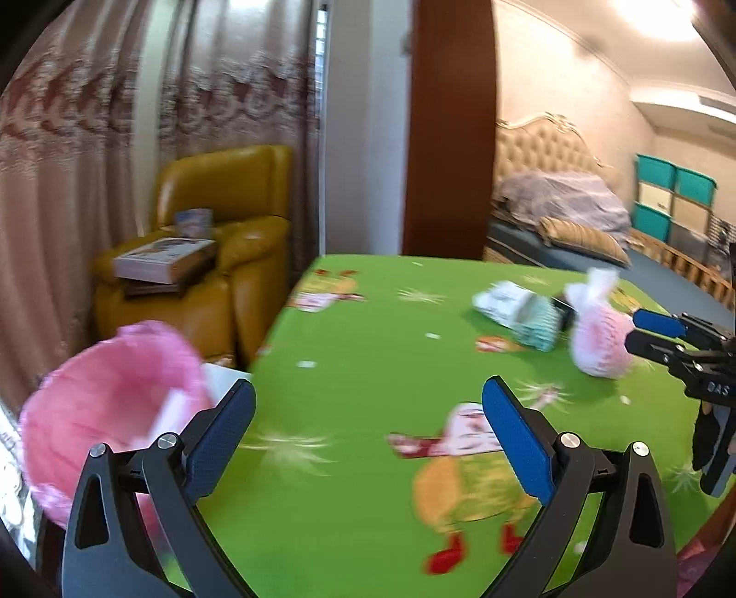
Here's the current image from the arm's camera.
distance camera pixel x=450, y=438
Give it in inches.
7.9 inches
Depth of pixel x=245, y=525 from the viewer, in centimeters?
12.7 centimeters
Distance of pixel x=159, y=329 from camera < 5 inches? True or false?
false
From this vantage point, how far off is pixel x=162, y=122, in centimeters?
113.4 centimeters
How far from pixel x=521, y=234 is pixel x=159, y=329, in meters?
1.703 meters
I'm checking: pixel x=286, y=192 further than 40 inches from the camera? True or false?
true
